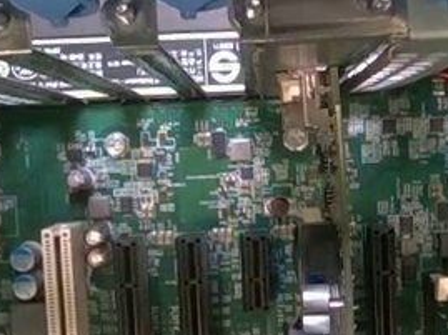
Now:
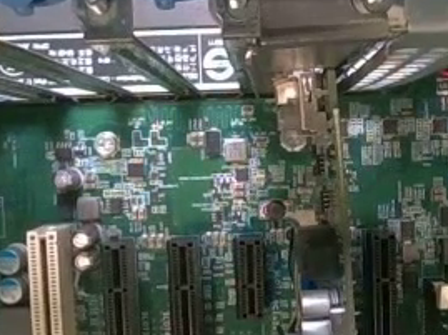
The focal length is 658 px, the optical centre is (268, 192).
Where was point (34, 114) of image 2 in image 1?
[46, 116]
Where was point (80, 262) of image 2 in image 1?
[93, 258]
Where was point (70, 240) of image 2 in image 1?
[83, 238]
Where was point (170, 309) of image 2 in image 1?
[179, 303]
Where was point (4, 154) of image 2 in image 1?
[16, 155]
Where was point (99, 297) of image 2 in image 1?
[110, 292]
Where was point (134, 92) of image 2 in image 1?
[142, 94]
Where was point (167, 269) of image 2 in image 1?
[175, 264]
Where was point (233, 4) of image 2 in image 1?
[251, 13]
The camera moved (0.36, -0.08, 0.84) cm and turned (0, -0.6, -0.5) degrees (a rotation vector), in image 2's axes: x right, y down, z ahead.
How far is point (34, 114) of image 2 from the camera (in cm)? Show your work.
In image 1: (46, 116)
Lens distortion: small
Without the rotation = (46, 116) rotated by (0, 0.6, 0.5) degrees = (54, 114)
Shift in x = 54 - 34 = 20 px
Pixels from centre = 54 - 268 = -214 px
Depth = (focal length * move right - pixels from centre * move ahead) / shift = (658 * 0.36 - (-214) * 0.84) / 20 = (236.88 - (-179.76)) / 20 = 416.64 / 20 = 20.8 cm
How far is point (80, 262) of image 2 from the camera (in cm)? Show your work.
In image 1: (93, 258)
Lens distortion: small
Without the rotation = (93, 258) rotated by (0, 0.6, 0.5) degrees = (100, 256)
Shift in x = 100 - 80 = 20 px
Pixels from centre = 100 - 268 = -168 px
Depth = (focal length * move right - pixels from centre * move ahead) / shift = (658 * 0.36 - (-168) * 0.84) / 20 = (236.88 - (-141.12)) / 20 = 378 / 20 = 18.9 cm
